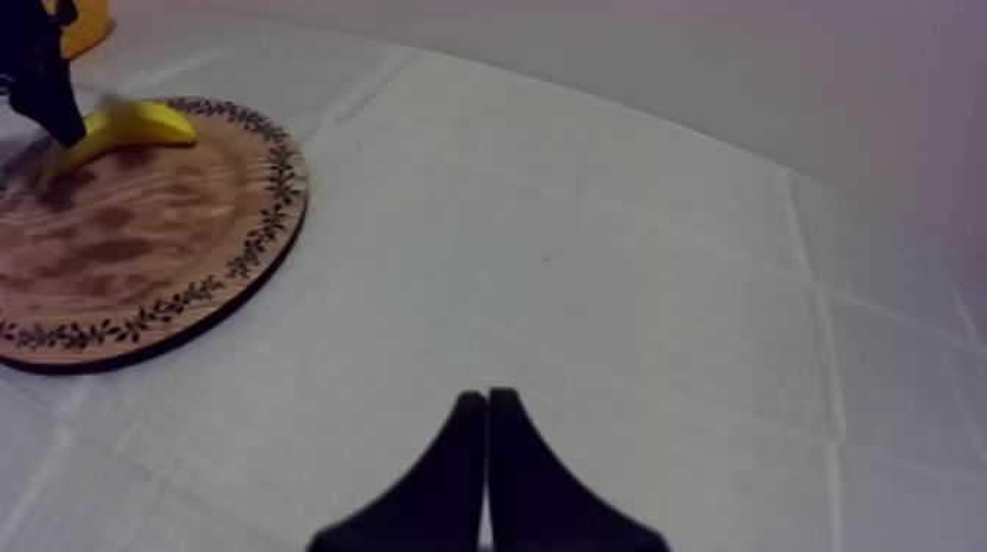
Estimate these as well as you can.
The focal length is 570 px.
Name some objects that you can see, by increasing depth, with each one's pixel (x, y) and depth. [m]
1. round wooden board: [128, 253], 0.324 m
2. yellow object: [137, 122], 0.398 m

